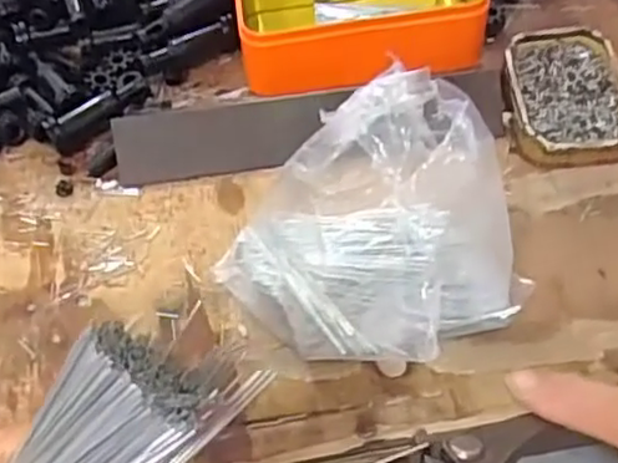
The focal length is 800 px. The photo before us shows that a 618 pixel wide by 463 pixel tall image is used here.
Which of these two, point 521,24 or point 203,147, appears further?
point 521,24

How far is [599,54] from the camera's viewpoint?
0.456 meters

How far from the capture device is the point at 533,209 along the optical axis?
16.69 inches

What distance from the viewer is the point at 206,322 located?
402mm

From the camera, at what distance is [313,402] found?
1.235 feet

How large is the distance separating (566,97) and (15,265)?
1.043 feet

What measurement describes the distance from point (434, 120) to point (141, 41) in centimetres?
19.3

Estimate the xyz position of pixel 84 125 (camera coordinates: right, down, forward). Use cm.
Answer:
(-13.0, -6.2, 45.7)

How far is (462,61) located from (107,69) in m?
0.215

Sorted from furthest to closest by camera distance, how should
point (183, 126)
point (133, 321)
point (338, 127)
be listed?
point (183, 126) → point (133, 321) → point (338, 127)

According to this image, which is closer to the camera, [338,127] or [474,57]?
[338,127]

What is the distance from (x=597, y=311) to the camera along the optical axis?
0.391 meters

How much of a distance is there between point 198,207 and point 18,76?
0.147 metres

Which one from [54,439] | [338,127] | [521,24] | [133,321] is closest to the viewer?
[54,439]

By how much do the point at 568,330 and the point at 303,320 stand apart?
0.128 m

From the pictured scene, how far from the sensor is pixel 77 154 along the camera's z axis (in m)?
0.465

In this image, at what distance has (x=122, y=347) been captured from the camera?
21.2 cm

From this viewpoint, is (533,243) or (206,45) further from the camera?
(206,45)

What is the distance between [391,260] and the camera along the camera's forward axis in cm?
35.0

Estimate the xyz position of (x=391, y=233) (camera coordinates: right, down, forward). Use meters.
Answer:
(0.036, 0.001, 0.350)

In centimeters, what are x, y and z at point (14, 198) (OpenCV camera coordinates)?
(-16.9, -1.9, 45.1)

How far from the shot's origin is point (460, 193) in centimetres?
37.7

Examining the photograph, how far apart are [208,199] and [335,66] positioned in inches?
4.23
